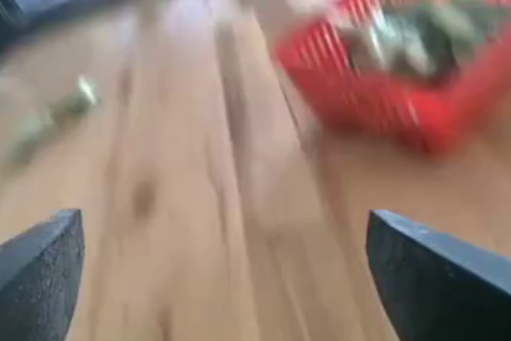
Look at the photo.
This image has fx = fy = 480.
### left or right to line up w/ the basket at (375, 103)? Tell me briefly.
To reach the basket at (375, 103), the hand has to go right.

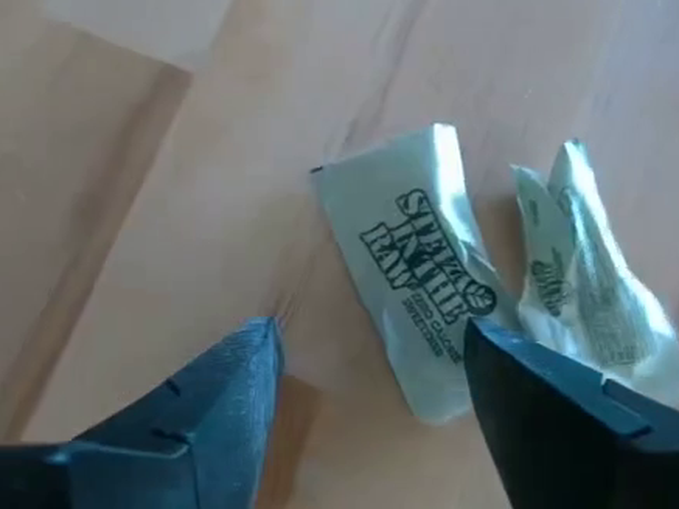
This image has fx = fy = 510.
### left or right to line up w/ the pale green packet at (591, 311)? Tell me briefly.
To reach the pale green packet at (591, 311), the hand has to go right.

